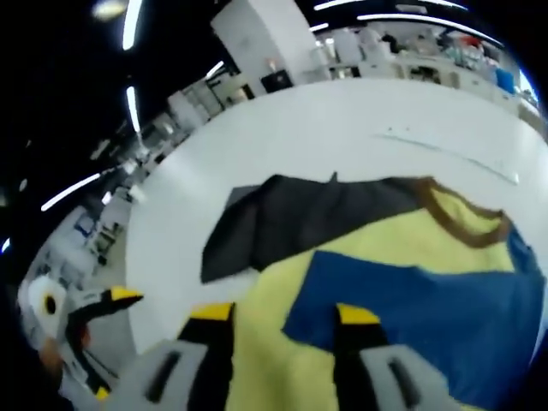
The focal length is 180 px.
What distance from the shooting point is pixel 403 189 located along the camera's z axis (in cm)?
16.9

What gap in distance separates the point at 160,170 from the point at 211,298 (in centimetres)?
118.7

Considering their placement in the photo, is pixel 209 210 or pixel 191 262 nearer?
pixel 191 262

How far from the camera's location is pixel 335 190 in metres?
0.210

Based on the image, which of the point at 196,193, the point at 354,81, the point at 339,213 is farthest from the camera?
the point at 354,81

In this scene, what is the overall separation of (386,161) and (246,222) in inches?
8.41

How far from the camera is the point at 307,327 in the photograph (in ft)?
0.418

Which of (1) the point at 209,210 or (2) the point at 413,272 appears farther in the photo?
(1) the point at 209,210

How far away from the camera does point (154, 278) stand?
0.880ft

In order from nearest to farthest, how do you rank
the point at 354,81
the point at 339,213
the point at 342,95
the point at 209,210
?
the point at 339,213 → the point at 209,210 → the point at 342,95 → the point at 354,81

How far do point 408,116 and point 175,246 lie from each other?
0.535m

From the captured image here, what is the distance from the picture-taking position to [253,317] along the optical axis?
0.154 m

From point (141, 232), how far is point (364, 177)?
61.2 centimetres

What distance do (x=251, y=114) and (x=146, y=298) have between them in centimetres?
83.7

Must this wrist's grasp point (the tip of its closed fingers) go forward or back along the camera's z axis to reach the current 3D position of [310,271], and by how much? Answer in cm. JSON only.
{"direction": "forward", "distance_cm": 3.1}

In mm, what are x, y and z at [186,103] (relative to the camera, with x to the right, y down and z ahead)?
(-2933, -3661, 4113)

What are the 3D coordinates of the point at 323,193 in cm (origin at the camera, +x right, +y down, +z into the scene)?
(5.2, -3.4, 21.5)

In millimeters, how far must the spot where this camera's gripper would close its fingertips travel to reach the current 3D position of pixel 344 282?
43

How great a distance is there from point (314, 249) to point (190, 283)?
17.8 cm

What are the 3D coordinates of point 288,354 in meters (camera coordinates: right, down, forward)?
(0.007, 0.111, 0.120)

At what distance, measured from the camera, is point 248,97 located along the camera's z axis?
2929 mm

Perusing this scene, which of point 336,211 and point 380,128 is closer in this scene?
point 336,211

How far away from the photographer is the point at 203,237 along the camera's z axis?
0.275 meters

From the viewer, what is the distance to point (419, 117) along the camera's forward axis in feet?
0.796

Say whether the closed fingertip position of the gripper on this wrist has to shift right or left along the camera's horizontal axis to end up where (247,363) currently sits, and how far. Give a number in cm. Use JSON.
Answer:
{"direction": "left", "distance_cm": 4.2}

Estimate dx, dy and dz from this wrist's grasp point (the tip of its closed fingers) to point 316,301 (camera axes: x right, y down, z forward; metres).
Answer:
(0.018, 0.012, 0.010)

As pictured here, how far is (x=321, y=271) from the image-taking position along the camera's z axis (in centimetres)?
15.4
